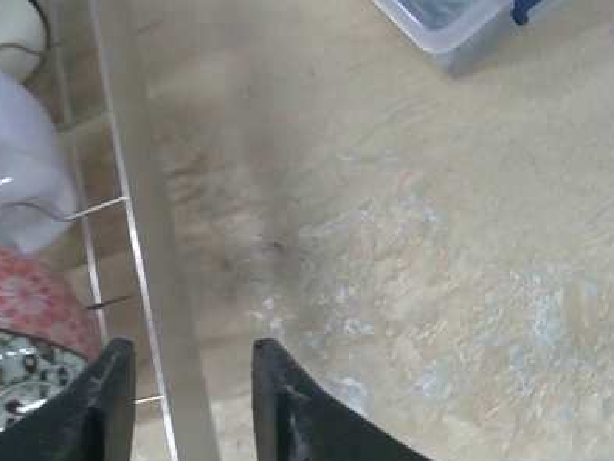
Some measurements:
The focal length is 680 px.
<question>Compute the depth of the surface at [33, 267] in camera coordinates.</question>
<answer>202mm</answer>
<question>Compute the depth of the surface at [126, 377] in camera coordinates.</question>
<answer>137mm</answer>
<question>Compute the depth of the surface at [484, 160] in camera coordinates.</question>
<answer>261mm</answer>
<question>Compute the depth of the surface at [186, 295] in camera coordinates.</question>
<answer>284mm</answer>
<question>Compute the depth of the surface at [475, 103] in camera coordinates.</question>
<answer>267mm</answer>
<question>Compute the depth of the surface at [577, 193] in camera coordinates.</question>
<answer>248mm</answer>
